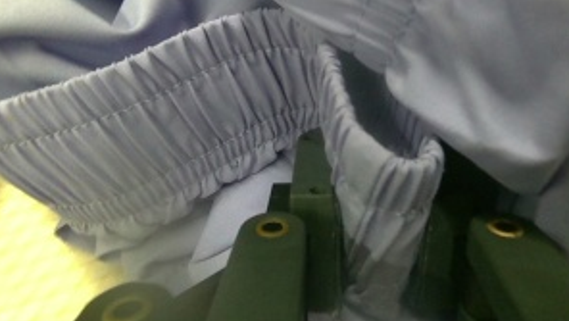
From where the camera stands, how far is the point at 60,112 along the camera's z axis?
0.096 metres

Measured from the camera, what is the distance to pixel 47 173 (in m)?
0.104

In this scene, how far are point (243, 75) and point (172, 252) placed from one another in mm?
49

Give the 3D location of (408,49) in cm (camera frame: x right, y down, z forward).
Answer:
(2.3, -2.1, 7.4)

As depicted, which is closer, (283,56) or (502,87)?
(502,87)

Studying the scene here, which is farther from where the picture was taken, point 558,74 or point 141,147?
point 141,147

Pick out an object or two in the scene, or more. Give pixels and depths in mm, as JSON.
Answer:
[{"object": "waistband", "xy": [381, 195], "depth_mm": 70}]

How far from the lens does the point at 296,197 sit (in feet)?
0.250

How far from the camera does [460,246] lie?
0.072 m

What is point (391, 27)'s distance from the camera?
7.5 cm

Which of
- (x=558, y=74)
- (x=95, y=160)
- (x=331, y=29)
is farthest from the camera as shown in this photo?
(x=95, y=160)

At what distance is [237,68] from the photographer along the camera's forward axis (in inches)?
4.04

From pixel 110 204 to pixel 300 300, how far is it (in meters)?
0.073

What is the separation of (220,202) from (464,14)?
0.078 m

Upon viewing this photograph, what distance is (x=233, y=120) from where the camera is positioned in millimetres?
111

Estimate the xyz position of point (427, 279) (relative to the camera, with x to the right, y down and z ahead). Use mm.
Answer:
(26, 22, 76)

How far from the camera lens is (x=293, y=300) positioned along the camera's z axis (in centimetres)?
5.4
